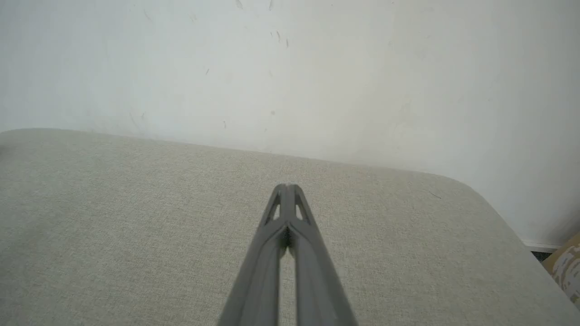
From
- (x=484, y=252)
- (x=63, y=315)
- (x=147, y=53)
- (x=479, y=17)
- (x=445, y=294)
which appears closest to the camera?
(x=63, y=315)

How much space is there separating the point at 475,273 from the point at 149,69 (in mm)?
699

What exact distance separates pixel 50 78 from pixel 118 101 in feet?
0.64

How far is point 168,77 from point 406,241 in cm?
57.7

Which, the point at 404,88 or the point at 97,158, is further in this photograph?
the point at 404,88

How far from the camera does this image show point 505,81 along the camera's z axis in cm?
42.1

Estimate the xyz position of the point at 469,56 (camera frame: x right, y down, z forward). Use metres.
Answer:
(0.346, -0.200, 0.411)

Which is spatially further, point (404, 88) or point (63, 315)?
point (404, 88)

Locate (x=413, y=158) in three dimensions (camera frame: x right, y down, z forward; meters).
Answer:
(0.308, -0.008, 0.543)

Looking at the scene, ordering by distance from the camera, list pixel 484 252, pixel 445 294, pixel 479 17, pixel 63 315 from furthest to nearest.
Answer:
pixel 479 17 → pixel 484 252 → pixel 445 294 → pixel 63 315

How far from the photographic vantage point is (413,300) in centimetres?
21.9

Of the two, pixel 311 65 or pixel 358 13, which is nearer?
pixel 358 13

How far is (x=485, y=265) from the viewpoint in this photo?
267 millimetres

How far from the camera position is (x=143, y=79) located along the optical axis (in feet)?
1.75

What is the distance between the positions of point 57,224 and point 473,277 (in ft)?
1.62

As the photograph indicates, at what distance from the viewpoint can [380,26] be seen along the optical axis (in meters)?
0.41

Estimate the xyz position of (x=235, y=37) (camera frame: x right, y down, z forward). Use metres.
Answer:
(-0.106, -0.255, 0.455)

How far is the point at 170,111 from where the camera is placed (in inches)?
22.41

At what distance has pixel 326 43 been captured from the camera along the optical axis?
1.438 ft

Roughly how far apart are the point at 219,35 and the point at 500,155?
2.242ft

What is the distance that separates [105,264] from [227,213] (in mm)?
134

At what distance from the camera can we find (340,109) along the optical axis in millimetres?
506

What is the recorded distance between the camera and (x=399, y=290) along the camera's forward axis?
22.7 cm
